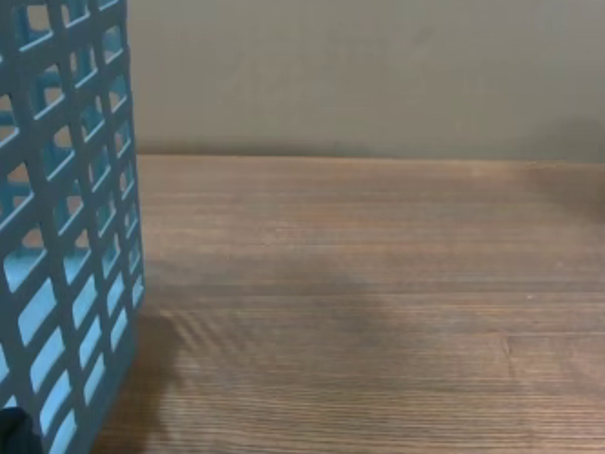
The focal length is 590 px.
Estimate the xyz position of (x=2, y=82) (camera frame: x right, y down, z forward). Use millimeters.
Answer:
(-89, -43, 181)

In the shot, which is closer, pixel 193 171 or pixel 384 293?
pixel 384 293

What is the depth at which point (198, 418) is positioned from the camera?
32.6 centimetres

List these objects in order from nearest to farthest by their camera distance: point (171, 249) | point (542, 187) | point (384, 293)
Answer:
point (384, 293), point (171, 249), point (542, 187)

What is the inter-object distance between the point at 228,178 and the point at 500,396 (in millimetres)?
354

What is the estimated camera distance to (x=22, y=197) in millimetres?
224

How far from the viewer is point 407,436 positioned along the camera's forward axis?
308 mm

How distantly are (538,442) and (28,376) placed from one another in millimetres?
244

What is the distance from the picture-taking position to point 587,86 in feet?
1.894

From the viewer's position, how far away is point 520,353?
358mm

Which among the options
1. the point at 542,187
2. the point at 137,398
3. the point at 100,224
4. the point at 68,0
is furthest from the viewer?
the point at 542,187

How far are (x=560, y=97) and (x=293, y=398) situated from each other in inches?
17.05

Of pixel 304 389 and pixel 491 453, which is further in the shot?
pixel 304 389

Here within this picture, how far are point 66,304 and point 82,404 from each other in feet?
0.196

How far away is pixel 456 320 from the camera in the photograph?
38.9cm

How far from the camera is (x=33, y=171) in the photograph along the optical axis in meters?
0.203

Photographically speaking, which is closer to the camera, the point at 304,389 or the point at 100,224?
the point at 100,224

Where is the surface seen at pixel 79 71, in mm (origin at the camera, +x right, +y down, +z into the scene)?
(-90, -63, 243)

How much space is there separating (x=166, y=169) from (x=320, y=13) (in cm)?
22.1

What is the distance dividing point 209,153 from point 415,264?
1.006 feet

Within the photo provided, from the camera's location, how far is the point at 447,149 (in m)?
0.627

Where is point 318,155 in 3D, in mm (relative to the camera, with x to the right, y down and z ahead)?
(19, -78, 648)

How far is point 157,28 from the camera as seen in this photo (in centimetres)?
60.2
